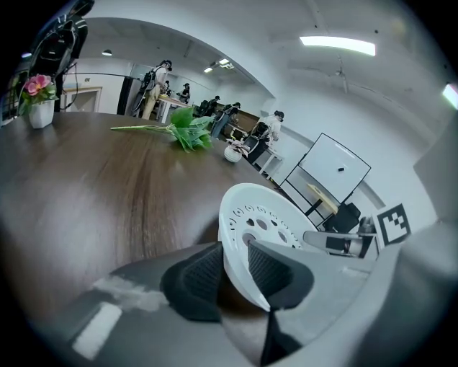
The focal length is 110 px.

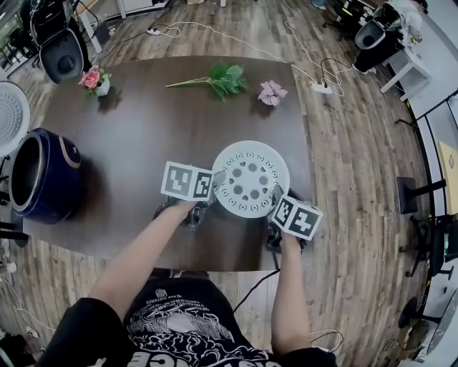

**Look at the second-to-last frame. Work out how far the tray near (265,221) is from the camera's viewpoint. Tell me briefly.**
Roughly 192 millimeters from the viewpoint.

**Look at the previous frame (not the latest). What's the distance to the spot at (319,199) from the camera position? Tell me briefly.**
Approximately 1456 millimeters.

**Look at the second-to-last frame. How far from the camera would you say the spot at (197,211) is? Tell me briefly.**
Looks like 151 millimeters.

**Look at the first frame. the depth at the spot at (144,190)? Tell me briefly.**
Somewhere near 132 millimeters.

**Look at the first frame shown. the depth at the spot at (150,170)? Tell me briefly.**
164 millimeters, roughly.

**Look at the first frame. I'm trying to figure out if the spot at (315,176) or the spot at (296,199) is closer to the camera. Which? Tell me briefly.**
The spot at (315,176).

